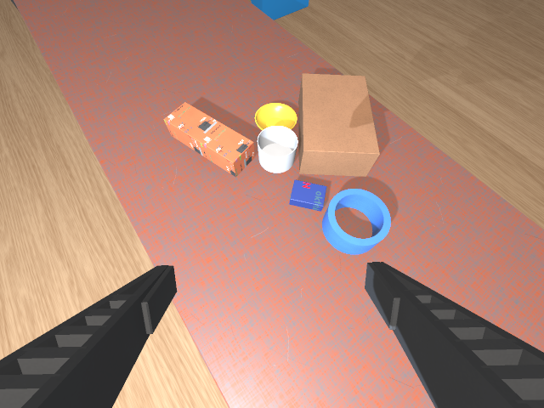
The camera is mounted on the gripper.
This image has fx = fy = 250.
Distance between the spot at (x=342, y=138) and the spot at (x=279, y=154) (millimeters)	125
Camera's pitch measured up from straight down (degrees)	27
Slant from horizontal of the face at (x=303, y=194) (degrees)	0
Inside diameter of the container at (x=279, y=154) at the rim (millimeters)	71
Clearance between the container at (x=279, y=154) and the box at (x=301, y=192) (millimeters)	34
